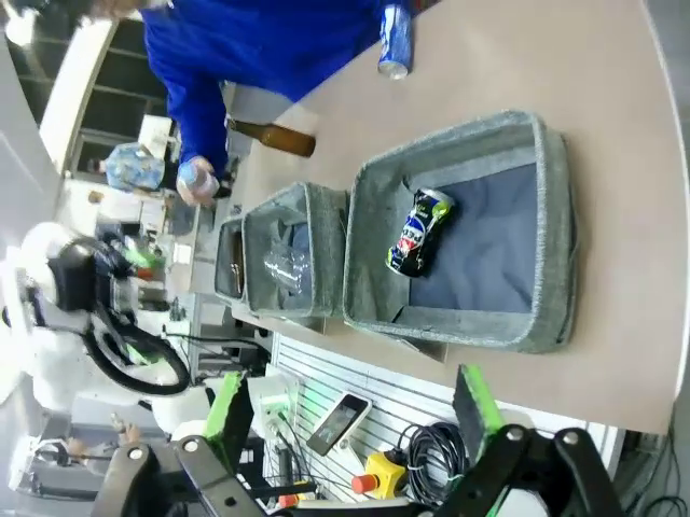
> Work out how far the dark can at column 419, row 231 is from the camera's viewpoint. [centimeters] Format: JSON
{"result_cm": 46.9}
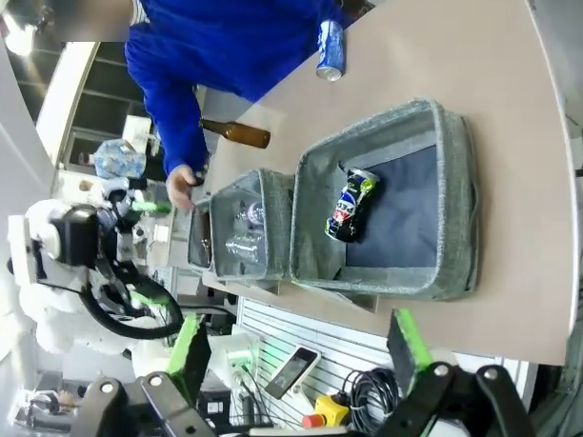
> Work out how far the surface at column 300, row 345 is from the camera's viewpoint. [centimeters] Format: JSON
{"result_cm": 85.5}
